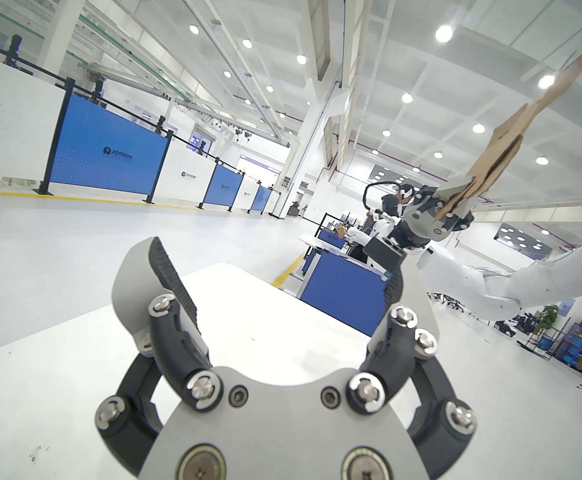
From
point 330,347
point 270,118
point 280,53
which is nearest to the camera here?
point 330,347

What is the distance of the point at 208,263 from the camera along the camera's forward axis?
2.336 metres

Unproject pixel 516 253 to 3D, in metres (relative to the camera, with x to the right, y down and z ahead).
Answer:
(6.568, 0.210, 5.673)

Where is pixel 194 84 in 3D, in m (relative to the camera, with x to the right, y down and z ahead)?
(-2.530, -4.622, 6.027)

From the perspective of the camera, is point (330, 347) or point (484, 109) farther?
point (484, 109)

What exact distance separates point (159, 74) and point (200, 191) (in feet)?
12.249

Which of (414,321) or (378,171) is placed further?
(378,171)

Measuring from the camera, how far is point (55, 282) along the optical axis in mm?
1154

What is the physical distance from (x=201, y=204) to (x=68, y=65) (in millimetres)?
4136

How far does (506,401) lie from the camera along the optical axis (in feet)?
7.316

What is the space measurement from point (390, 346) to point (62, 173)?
10.088ft

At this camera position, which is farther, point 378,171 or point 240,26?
point 378,171

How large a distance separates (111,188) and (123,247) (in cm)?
129.2

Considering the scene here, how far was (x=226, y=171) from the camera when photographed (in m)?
4.594

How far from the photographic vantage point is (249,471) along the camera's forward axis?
0.047 metres

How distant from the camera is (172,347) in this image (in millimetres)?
69

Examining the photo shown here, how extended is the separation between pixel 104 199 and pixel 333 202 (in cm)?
614.0

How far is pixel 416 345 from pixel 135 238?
8.256ft

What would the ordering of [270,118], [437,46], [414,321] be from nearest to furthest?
[414,321] → [437,46] → [270,118]

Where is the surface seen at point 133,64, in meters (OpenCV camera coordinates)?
(-3.615, -4.377, 4.893)

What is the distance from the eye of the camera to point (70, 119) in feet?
6.221

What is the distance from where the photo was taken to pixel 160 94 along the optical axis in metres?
5.450

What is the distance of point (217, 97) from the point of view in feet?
20.537
